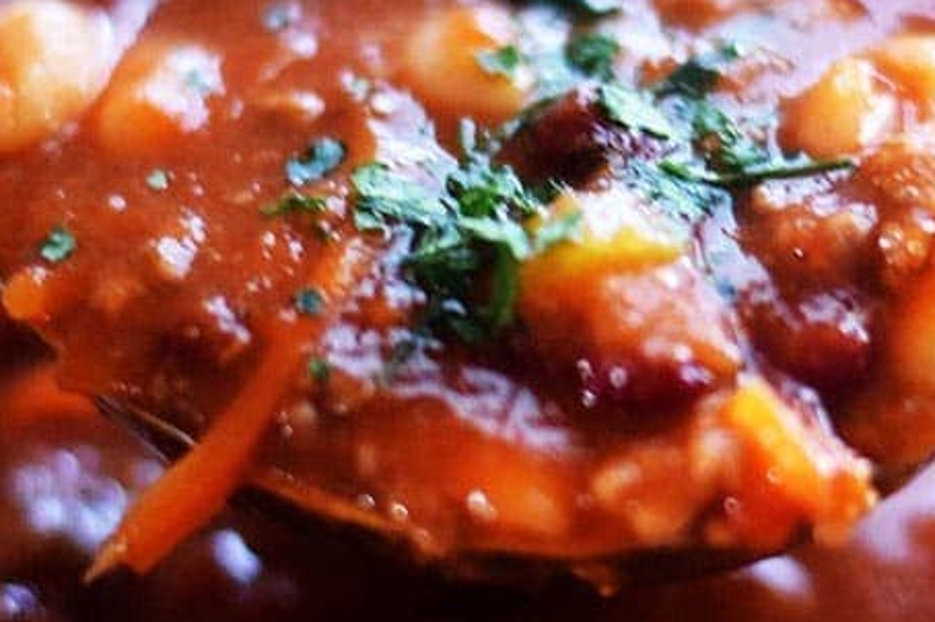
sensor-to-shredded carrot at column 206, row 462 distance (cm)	21.0
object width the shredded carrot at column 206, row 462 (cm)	0.4
